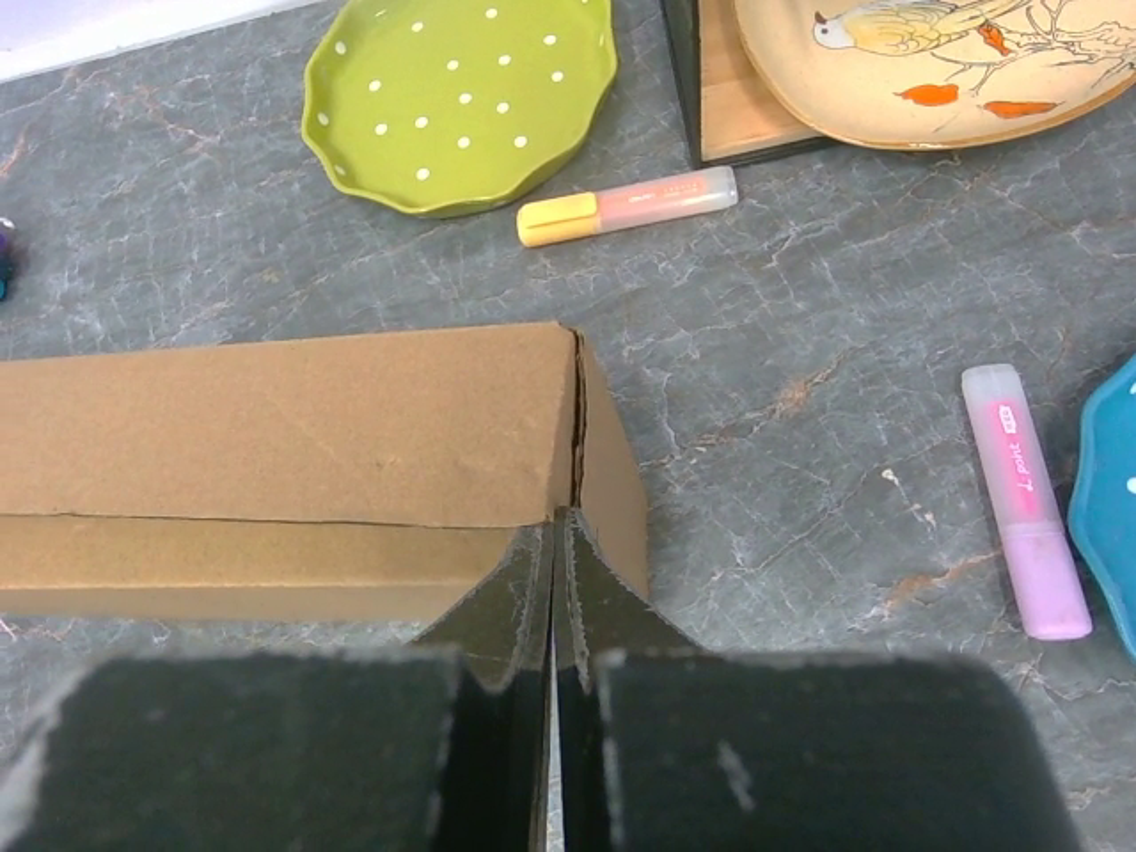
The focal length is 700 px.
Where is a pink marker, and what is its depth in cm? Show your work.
Position in the image: (1039, 558)
Opposite edges: (982, 367), (1062, 639)
Size in pixels = sqrt((1062 - 982)**2 + (639 - 367)**2) = 284 px
Actual size ~ 11.8 cm
Depth = focal length * actual size / size in pixels = 700 * 11.8 / 284 = 29.1 cm
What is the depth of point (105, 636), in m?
0.37
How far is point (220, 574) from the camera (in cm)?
16.1
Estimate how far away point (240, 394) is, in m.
0.18
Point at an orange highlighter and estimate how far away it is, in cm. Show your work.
Position in the image: (558, 220)
Opposite edges: (517, 228), (736, 185)
Size in pixels = sqrt((736 - 517)**2 + (228 - 185)**2) = 223 px
Actual size ~ 11.7 cm
Depth = focal length * actual size / size in pixels = 700 * 11.7 / 223 = 36.7 cm
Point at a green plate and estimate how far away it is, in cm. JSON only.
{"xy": [444, 105], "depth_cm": 41.7}
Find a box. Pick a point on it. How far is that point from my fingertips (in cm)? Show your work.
Where the fingertips would meet: at (555, 524), depth ~ 14.9 cm
Box: at (332, 478), depth ~ 16.1 cm
Ahead = object depth - fingertip depth = 16.1 - 14.9 = 1.2 cm
Right of the fingertips ~ -5.2 cm
Down from the fingertips ~ -0.9 cm
Total distance = sqrt(ahead**2 + right**2 + down**2) = sqrt(1.2**2 + (-5.2)**2 + (-0.9)**2) = 5.4 cm
